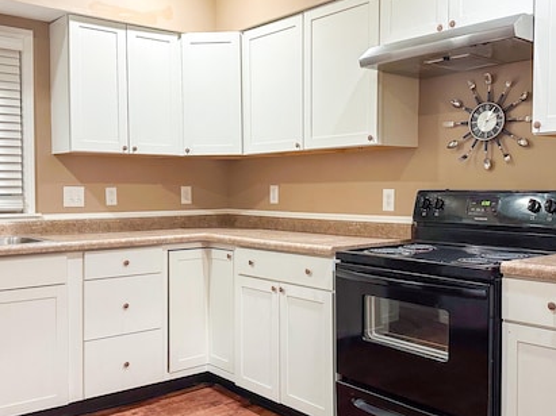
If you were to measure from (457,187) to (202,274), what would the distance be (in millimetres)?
1492

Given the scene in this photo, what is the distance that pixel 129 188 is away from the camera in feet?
12.3

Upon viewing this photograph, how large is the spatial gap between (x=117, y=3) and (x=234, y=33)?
0.70m

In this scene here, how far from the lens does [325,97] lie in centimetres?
311

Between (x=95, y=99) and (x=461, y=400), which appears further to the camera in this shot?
(x=95, y=99)

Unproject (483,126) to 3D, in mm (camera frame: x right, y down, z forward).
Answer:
(901, -359, 2658)

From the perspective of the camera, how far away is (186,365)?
3.38 m

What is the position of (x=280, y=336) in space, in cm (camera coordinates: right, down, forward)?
(1, 63, 294)

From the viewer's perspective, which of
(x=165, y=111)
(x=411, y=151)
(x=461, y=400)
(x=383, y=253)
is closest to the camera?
(x=461, y=400)

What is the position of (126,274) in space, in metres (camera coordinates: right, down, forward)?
(-0.79, 0.35, 3.13)

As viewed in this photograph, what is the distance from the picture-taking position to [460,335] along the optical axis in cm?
210

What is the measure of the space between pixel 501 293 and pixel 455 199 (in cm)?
77

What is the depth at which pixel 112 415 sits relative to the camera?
3057 millimetres

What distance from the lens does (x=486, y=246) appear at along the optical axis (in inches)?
103

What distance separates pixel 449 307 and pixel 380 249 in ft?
1.82

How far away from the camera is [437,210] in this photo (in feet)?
9.21

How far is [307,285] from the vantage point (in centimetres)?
277

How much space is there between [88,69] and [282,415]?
2.12 meters

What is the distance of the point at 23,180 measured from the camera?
11.1 ft

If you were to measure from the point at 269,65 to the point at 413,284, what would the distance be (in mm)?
1715

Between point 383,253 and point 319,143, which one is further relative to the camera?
point 319,143

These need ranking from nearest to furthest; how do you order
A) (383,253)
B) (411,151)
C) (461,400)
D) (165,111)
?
(461,400), (383,253), (411,151), (165,111)

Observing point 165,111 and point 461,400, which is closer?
point 461,400
